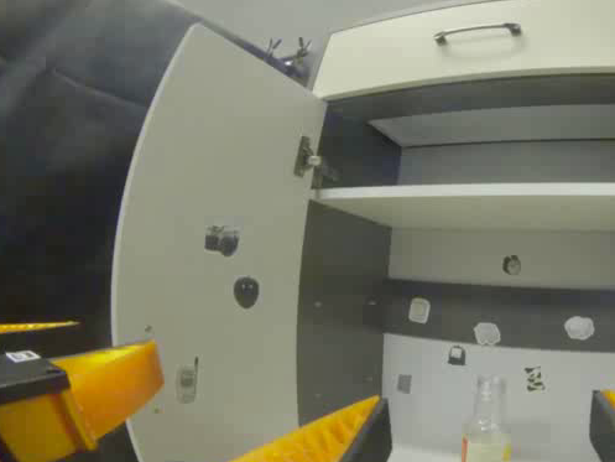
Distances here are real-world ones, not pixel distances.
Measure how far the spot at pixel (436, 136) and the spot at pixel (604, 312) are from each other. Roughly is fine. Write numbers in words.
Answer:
forty-seven centimetres
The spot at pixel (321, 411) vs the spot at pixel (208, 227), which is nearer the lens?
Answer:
the spot at pixel (208, 227)
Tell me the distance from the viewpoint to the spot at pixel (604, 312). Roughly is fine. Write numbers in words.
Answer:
fifty centimetres
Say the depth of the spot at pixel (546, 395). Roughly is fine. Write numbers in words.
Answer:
fifty-four centimetres
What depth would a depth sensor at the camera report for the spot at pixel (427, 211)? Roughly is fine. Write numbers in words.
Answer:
fifty-six centimetres
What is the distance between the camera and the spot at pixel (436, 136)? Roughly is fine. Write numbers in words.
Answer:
sixty-nine centimetres
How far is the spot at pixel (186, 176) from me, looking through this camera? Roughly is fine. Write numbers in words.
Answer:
thirty-eight centimetres
